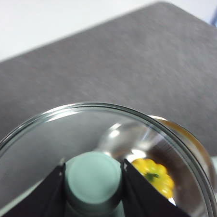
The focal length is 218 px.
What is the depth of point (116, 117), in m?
0.182
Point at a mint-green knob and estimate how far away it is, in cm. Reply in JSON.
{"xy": [93, 179], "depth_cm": 10.7}
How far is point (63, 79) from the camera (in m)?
0.560
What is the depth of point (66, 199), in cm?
11.1
